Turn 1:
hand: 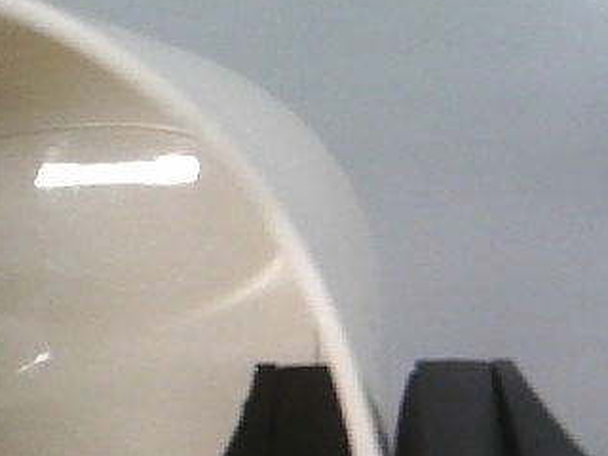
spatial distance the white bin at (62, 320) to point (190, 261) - 26 mm
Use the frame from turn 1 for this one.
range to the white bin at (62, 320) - 176 mm
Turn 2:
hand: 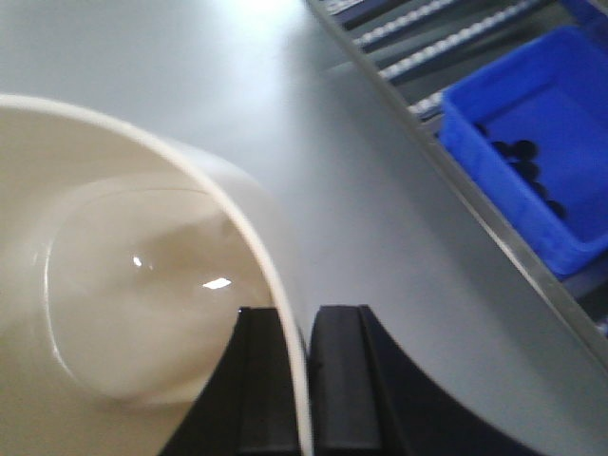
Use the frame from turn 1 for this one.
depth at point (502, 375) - 108 mm
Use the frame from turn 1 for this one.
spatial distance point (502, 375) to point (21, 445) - 100 mm
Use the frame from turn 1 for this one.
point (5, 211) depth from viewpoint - 171 mm
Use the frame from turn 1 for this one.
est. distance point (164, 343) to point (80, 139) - 40 mm
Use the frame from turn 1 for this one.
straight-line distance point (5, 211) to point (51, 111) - 20 mm
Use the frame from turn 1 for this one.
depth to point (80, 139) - 168 mm
